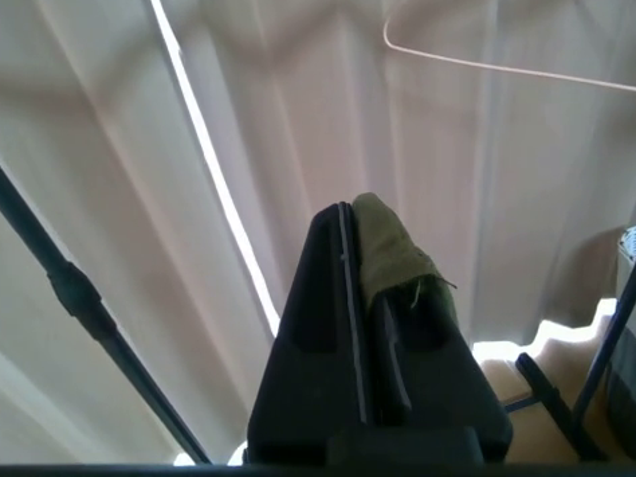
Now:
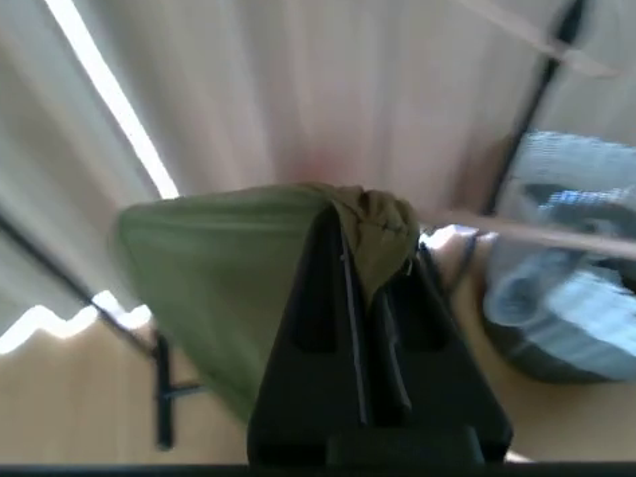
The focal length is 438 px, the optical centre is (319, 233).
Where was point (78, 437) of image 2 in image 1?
out of view
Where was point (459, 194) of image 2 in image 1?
[554, 295]
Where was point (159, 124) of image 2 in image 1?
[281, 259]
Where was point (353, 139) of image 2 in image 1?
[462, 253]
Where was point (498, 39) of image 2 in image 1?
[595, 142]
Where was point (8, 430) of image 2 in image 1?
out of view
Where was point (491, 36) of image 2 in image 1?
[590, 141]
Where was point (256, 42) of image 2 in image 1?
[382, 170]
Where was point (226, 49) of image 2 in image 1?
[357, 179]
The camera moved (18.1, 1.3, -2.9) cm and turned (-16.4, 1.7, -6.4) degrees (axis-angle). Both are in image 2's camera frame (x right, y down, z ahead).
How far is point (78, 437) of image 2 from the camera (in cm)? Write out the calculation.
In image 1: out of view, so can't triangulate
Depth by eye ≈ 103.3 cm
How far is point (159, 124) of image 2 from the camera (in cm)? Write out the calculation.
In image 1: (281, 259)
Lens distortion: small
Without the rotation = (281, 259) rotated by (16.4, -1.7, 6.4) degrees = (271, 127)
Parallax in x = 271 − 159 = 112 px
Pixels from centre = 271 − 319 = -48 px
Depth = (focal length × move right − pixels from centre × move ahead) / parallax = (438 × 18.1 − (-48) × (-2.9)) / 112 = (7927.8 − 139.2) / 112 = 7788.6 / 112 = 69.5 cm
